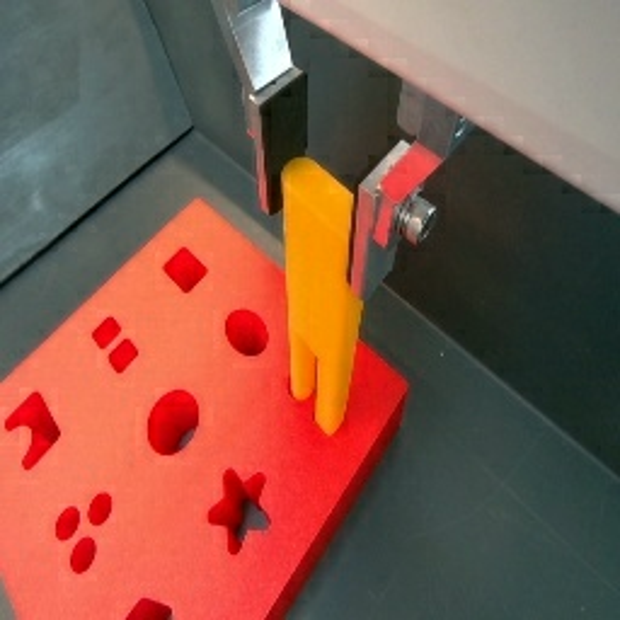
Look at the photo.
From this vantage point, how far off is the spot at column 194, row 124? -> Approx. 19.1 inches
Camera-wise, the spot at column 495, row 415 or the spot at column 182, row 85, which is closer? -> The spot at column 495, row 415
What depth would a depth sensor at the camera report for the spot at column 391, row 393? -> Approx. 9.9 inches
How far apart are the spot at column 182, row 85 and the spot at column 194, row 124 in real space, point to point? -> Approx. 1.4 inches
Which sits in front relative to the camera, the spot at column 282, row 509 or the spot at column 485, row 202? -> The spot at column 282, row 509
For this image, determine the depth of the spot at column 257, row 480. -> Approx. 9.3 inches
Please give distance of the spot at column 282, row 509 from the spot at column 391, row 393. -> Approx. 3.5 inches
